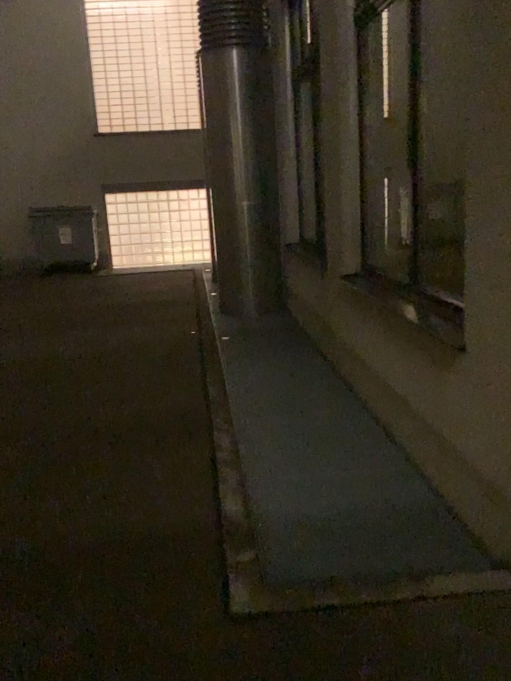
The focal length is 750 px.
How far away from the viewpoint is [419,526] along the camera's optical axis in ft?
10.9

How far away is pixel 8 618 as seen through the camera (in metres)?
2.87

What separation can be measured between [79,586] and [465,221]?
218 cm

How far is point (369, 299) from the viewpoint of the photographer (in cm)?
485

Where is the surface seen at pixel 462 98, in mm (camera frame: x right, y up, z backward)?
(1203, 1412, -4376)

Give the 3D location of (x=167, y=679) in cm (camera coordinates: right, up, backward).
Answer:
(-29, -111, -244)

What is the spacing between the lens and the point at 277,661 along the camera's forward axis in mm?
2467

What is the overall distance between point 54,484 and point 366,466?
172 centimetres

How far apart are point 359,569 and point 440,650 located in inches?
22.9

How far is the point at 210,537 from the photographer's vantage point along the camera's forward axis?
3.36 m

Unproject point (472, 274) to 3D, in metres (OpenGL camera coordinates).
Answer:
(0.88, 0.27, -3.04)

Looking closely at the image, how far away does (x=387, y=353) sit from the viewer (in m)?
4.42

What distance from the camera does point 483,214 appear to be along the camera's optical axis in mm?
2910

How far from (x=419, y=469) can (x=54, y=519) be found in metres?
1.88

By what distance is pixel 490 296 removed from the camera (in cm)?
290

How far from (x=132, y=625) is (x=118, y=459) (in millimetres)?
1774

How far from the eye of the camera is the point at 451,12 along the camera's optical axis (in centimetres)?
454
